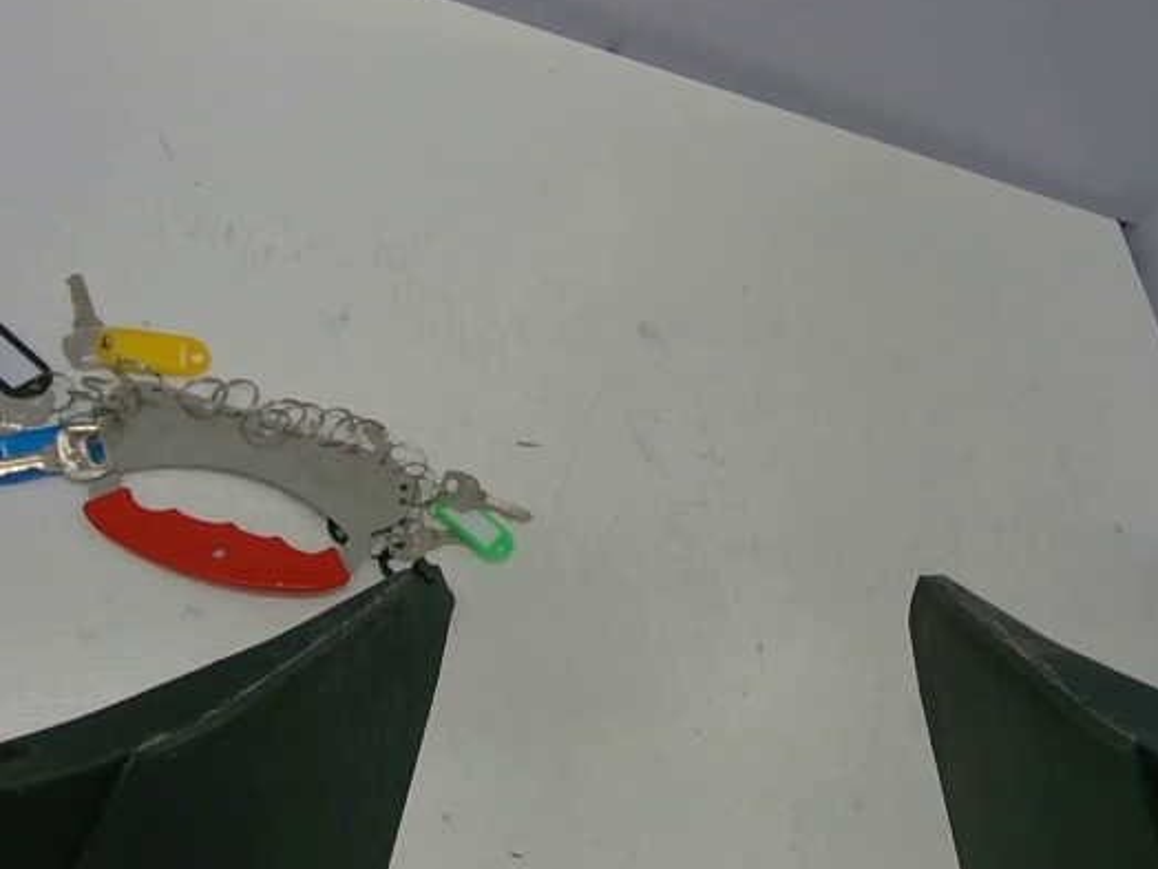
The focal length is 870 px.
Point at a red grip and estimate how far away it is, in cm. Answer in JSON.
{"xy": [213, 549], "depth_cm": 40.6}
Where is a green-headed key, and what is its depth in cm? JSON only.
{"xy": [469, 529], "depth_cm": 47.2}
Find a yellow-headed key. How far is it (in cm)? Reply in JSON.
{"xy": [153, 352], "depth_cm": 42.8}
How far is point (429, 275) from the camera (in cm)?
52.2
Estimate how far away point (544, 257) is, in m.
0.57
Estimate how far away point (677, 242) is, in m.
0.63
